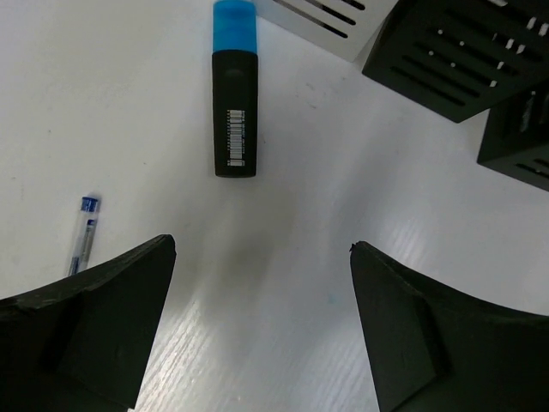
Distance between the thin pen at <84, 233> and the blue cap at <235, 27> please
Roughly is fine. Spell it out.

fifteen centimetres

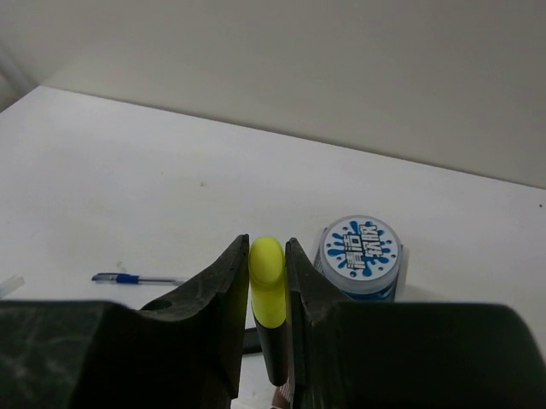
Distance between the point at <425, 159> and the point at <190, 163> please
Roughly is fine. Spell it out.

thirty-seven centimetres

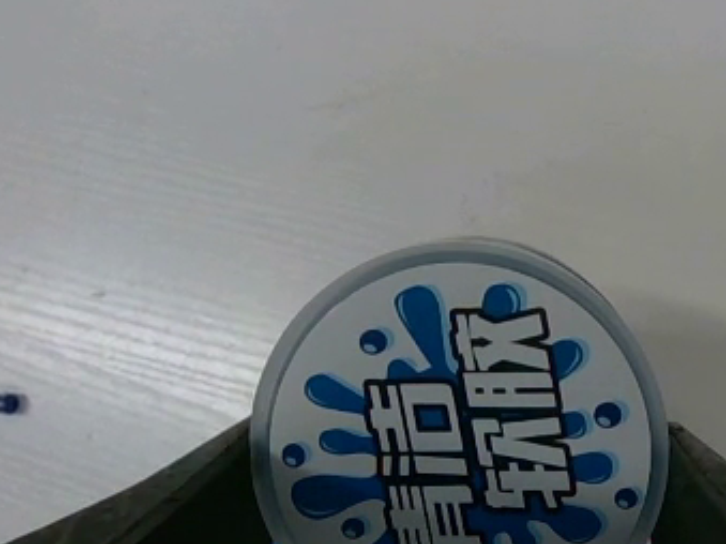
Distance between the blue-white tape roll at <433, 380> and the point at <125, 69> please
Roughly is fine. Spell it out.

twenty-eight centimetres

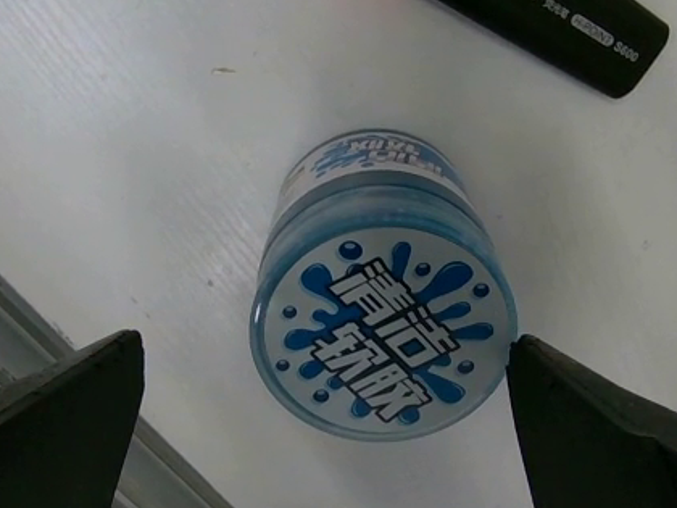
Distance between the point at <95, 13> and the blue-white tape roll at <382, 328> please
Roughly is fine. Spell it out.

twelve centimetres

